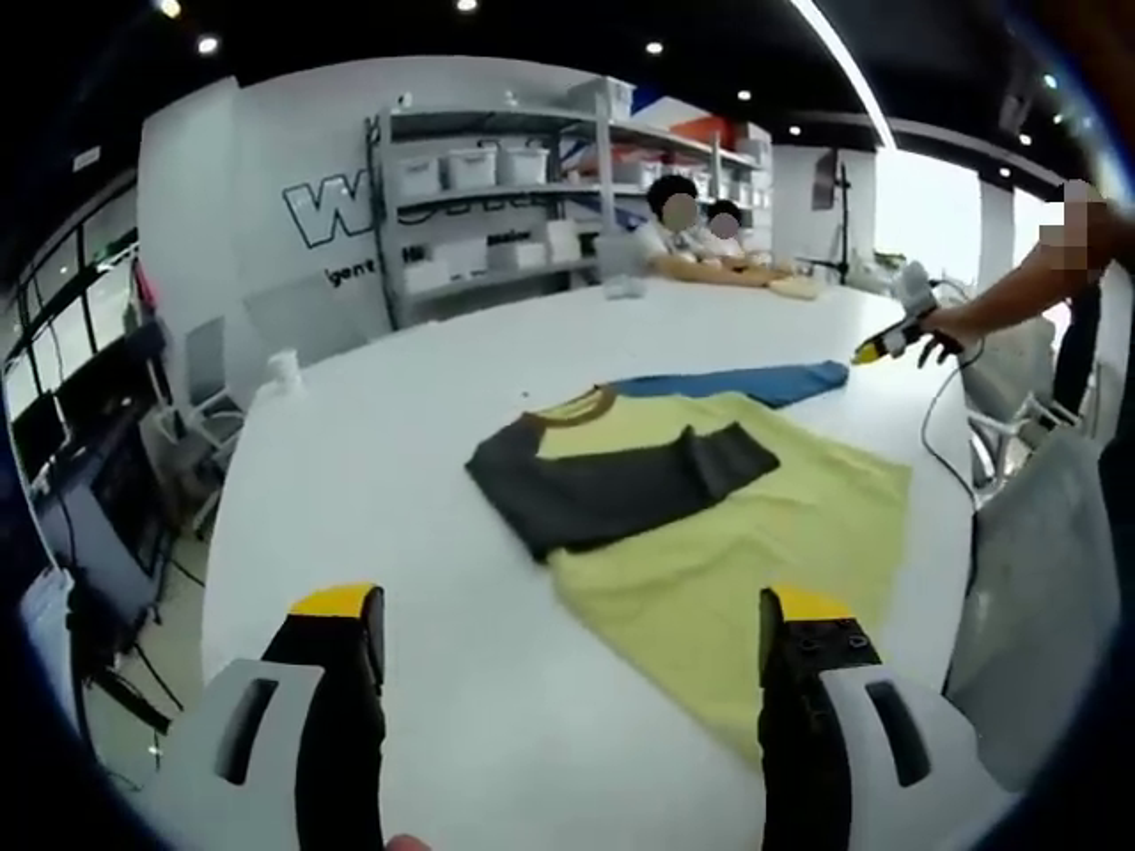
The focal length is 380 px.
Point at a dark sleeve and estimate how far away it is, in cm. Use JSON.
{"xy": [580, 504], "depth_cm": 32.5}
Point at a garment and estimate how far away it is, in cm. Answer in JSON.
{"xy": [774, 385], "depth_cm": 51.7}
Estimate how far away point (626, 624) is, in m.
0.225
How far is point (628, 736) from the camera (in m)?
0.158
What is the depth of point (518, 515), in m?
0.312
